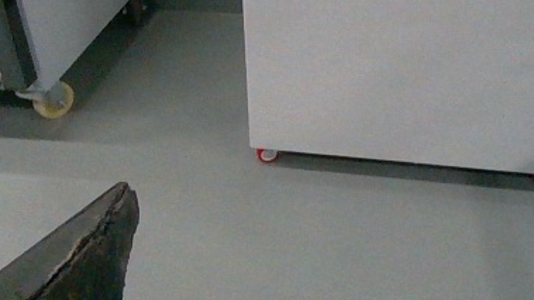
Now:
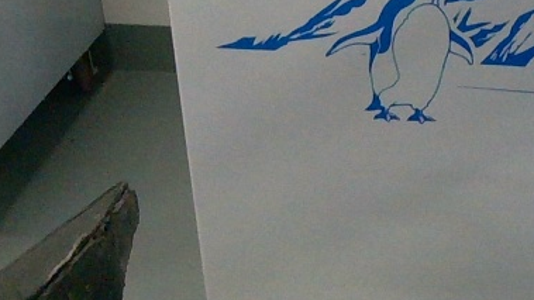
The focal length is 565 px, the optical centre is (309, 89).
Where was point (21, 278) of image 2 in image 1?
on the gripper
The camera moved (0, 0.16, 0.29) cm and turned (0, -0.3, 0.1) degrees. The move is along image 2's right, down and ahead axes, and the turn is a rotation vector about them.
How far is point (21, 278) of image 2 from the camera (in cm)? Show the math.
Match in image 1: it moves with the camera, so can't triangulate
Depth: about 7.3 cm
